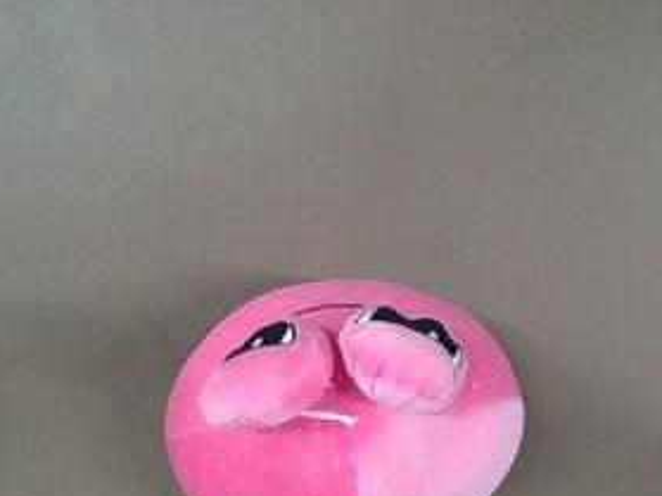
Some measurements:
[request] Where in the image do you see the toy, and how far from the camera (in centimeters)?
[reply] (347, 430), 41.1 cm
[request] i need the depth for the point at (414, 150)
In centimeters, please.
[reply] I'd say 54.9 cm.
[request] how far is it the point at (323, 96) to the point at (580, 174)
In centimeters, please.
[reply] That's roughly 15.9 cm.
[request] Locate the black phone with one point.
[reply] This photo doesn't show any black phone.
